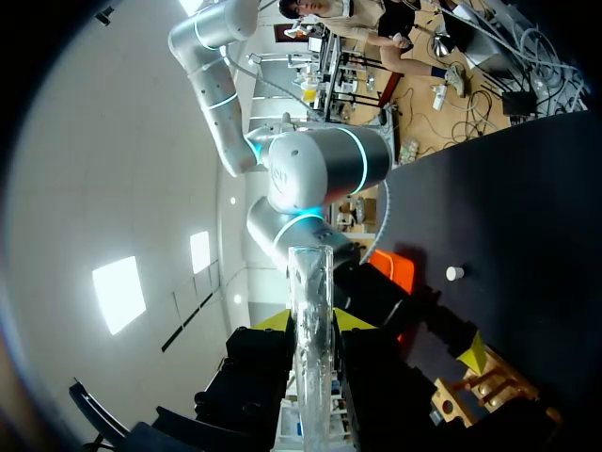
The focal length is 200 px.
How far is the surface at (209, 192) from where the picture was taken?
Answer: 3.15 metres.
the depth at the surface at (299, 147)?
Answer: 0.20 metres.
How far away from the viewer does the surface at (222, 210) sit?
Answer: 3.61 metres.
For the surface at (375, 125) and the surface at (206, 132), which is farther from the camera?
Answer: The surface at (206, 132).
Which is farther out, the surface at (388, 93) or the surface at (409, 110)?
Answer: The surface at (388, 93).
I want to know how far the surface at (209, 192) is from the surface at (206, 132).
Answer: 1.08 metres.
